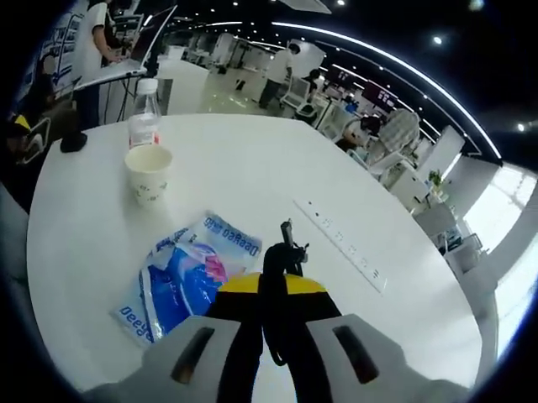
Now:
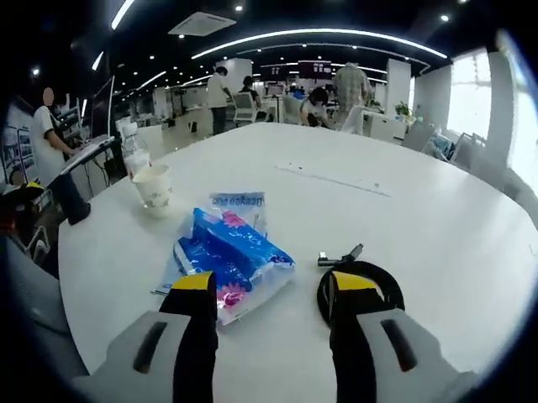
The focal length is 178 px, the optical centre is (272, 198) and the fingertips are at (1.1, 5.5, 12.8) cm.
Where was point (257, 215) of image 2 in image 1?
[244, 268]
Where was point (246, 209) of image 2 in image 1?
[236, 251]
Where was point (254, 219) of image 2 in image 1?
[238, 273]
